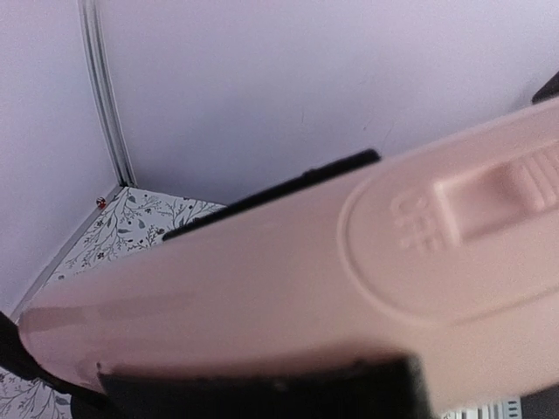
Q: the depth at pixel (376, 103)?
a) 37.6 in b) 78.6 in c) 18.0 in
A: c
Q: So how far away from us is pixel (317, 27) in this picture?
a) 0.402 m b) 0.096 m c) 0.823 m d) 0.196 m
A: a
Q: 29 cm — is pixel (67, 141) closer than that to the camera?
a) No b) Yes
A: a
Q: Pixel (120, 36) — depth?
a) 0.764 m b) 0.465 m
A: b
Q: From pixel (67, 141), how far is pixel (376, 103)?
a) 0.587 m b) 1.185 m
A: a
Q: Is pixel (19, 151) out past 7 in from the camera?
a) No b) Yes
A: b
